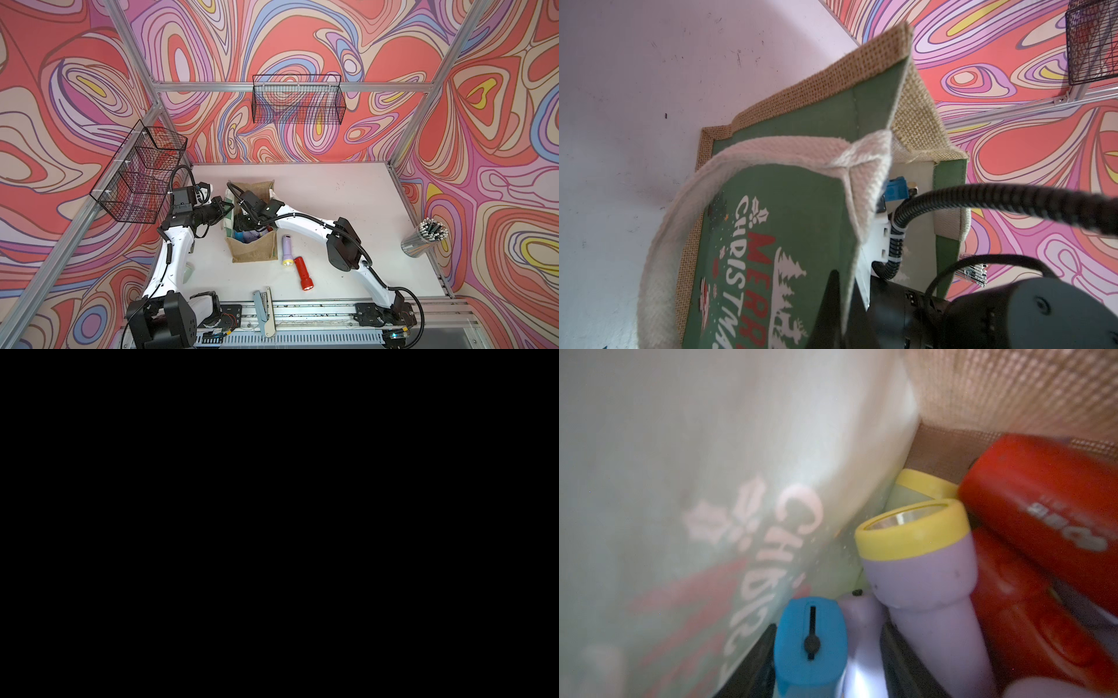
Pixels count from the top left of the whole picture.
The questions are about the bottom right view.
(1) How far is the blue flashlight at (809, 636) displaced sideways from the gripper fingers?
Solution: I'd say 0.009m left.
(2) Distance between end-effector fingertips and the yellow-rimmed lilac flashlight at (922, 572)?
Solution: About 0.052m straight-line.
